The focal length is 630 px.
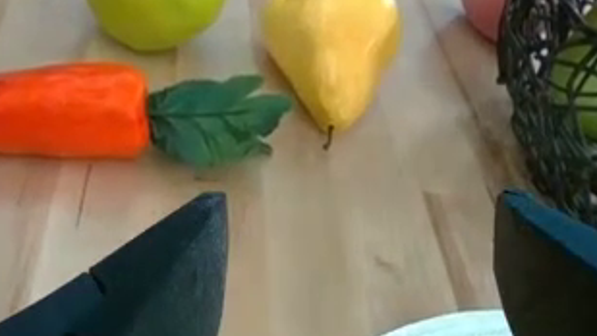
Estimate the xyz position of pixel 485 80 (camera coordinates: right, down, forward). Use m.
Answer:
(0.132, -0.062, 0.434)

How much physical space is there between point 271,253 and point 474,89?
0.709 feet

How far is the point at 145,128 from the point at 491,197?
192mm

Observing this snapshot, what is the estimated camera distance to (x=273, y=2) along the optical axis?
340mm

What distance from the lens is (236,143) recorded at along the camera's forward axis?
0.27 meters

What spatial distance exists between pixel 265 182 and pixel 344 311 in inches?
2.89

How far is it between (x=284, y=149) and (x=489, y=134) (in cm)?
14.5

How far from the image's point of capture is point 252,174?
0.999ft

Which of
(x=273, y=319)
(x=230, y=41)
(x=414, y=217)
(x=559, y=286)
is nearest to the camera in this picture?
(x=559, y=286)

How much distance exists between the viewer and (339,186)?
318 millimetres

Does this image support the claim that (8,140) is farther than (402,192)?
No

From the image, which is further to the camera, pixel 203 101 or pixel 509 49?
pixel 509 49

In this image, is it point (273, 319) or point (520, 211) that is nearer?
point (520, 211)

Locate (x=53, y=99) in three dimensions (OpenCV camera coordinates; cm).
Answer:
(-9.8, -2.8, 25.3)

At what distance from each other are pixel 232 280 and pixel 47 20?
18.1 centimetres

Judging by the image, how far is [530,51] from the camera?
33.5cm

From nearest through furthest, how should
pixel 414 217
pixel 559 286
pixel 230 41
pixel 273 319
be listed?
pixel 559 286 → pixel 273 319 → pixel 414 217 → pixel 230 41

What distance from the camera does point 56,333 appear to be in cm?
6.3

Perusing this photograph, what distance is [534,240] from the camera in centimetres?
8.8

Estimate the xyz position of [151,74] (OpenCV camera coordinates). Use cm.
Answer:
(-7.8, -5.0, 33.3)

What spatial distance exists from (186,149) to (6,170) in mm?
73

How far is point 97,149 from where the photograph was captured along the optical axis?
26.7 cm

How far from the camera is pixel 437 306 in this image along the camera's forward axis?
284 mm
